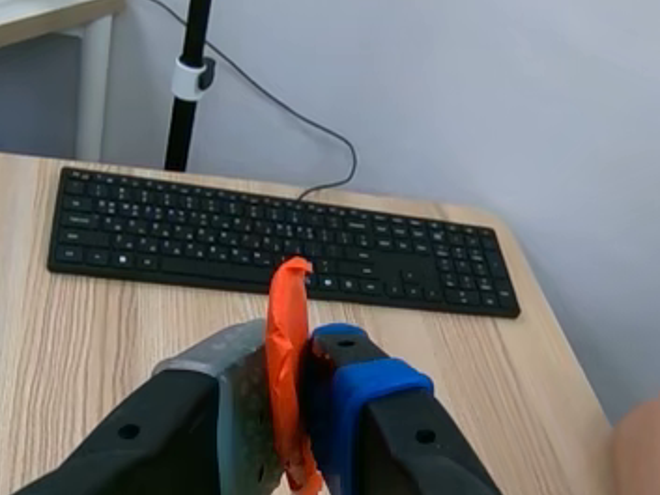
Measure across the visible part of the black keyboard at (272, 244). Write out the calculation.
Physical span ≈ 41.0 cm
Edges: (54, 219), (508, 271)
Span in pixels = √((508 - 54)² + (271 - 219)²) = 457 px
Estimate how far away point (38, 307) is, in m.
0.535
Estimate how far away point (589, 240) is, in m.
0.764
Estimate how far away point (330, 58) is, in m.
0.802
